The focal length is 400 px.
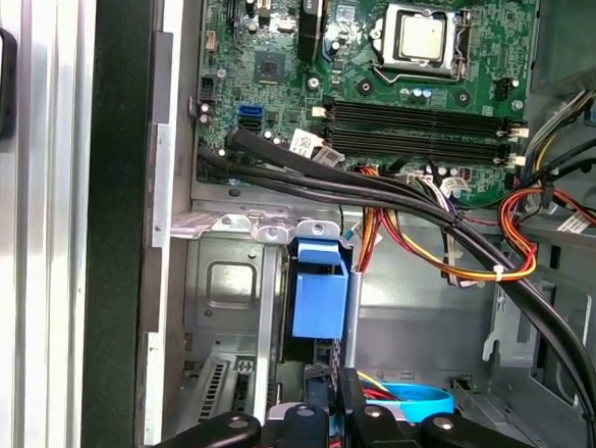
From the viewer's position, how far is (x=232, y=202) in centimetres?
30.8

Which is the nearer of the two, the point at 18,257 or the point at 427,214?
the point at 427,214

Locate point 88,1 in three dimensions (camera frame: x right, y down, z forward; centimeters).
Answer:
(-15.4, -16.3, 29.7)

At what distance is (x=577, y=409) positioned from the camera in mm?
233

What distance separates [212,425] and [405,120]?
254 mm

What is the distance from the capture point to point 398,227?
244 millimetres

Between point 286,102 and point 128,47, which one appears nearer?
point 128,47

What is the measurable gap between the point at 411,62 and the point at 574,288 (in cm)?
18.7

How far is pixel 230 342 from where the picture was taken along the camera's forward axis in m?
0.32

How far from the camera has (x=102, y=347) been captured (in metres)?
0.14

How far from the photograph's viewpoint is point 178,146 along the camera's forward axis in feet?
0.85

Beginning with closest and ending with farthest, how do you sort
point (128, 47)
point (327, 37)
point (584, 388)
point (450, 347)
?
point (128, 47) < point (584, 388) < point (327, 37) < point (450, 347)

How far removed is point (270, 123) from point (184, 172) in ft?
0.23

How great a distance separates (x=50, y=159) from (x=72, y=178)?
0.02 metres

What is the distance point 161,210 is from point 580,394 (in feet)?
0.74

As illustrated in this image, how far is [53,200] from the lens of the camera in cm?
30.8

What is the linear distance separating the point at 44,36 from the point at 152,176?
0.775 ft

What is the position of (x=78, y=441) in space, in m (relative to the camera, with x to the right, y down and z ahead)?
(-0.079, 0.078, 0.146)

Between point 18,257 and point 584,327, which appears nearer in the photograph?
point 584,327

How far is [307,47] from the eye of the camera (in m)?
0.24

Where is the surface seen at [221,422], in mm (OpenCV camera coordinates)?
(-19, 50, 102)

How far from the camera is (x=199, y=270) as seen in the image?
0.31 metres

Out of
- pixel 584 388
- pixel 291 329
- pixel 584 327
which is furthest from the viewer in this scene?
pixel 584 327
